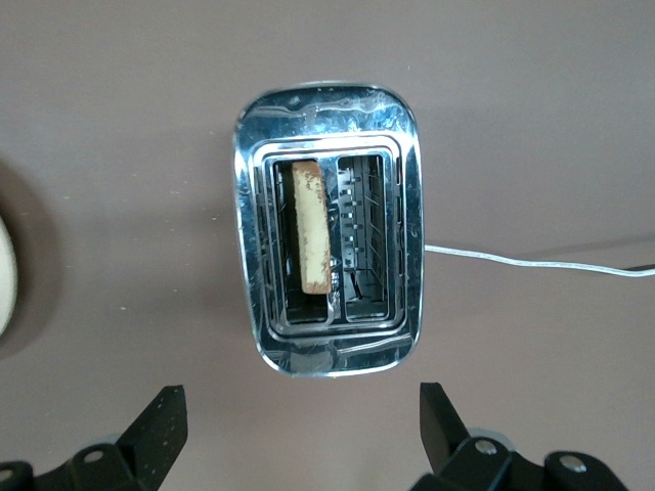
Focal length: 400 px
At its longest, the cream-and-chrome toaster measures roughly 9.6 inches.
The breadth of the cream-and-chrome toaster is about 6.0 inches.
